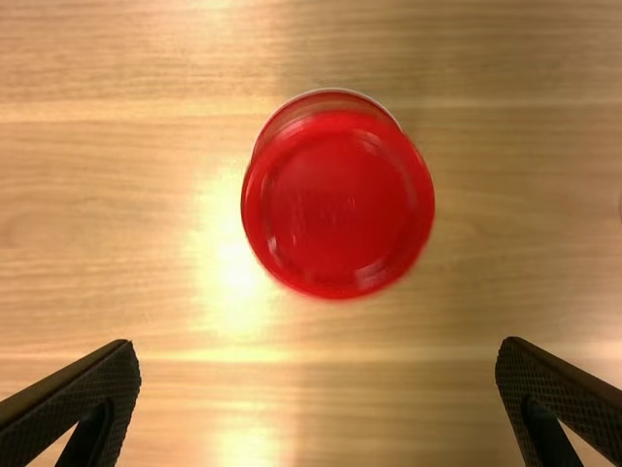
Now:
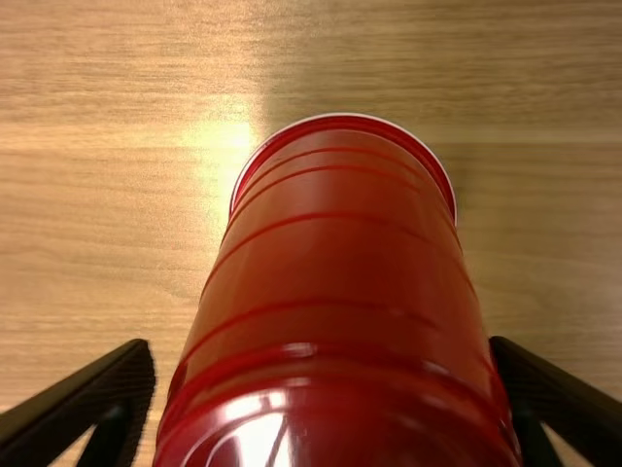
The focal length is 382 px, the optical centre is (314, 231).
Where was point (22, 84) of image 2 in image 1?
[111, 70]
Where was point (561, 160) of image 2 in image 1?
[477, 119]
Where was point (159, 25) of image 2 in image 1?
[211, 31]
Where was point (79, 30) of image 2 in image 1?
[157, 34]
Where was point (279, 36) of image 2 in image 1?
[290, 38]
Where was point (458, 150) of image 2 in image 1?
[409, 113]
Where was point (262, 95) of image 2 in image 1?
[278, 77]
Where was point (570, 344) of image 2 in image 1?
[504, 265]
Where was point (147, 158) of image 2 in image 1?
[194, 122]
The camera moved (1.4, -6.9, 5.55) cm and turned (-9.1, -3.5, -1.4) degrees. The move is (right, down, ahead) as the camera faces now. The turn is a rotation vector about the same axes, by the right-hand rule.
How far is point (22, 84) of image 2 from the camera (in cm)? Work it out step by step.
Match in image 1: (111, 70)
Lens distortion: small
With the camera's turn undone = (111, 70) rotated by (9.1, 3.5, 1.4) degrees = (129, -6)
Parallax in x = 129 - 22 = 107 px
Pixels from centre = 129 - 314 = -185 px
Depth = (focal length · move right - pixels from centre · move ahead) / parallax = (382 · 1.4 - (-185) · 5.55) / 107 = (534.8 - (-1026.75)) / 107 = 1561.55 / 107 = 14.6 cm
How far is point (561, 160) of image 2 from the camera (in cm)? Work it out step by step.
Match in image 1: (477, 119)
Lens distortion: small
With the camera's turn undone = (477, 119) rotated by (9.1, 3.5, 1.4) degrees = (521, 49)
Parallax in y = 49 - 160 = -111 px
Pixels from centre = 49 - 231 = -182 px
Depth = (focal length · move down - pixels from centre · move ahead) / parallax = (382 · (-6.9) - (-182) · 5.55) / (-111) = (-2635.8 - (-1010.1)) / (-111) = -1625.7 / (-111) = 14.6 cm
